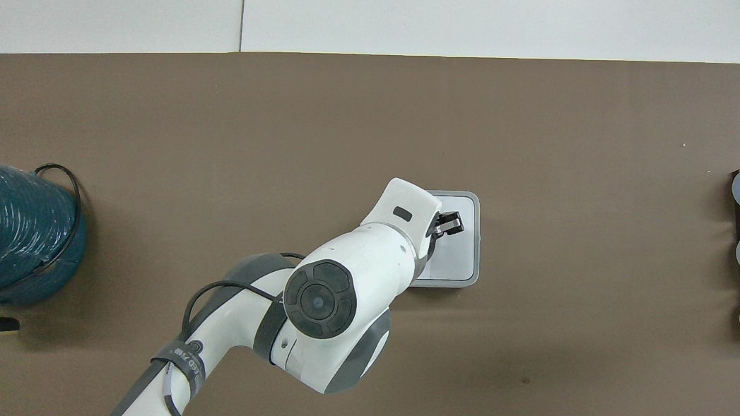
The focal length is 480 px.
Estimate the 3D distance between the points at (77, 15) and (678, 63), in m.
1.175
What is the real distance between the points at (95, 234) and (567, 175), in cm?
86.3
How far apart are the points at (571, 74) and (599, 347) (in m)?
0.517
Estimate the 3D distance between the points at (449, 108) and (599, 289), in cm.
43.9
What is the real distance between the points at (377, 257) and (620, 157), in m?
0.613
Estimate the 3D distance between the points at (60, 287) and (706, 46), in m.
1.265
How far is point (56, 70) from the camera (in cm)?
93.1
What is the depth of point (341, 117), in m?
0.917
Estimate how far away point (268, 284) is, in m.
0.503
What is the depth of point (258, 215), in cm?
88.4
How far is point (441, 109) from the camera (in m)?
0.923
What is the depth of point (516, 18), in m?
0.946
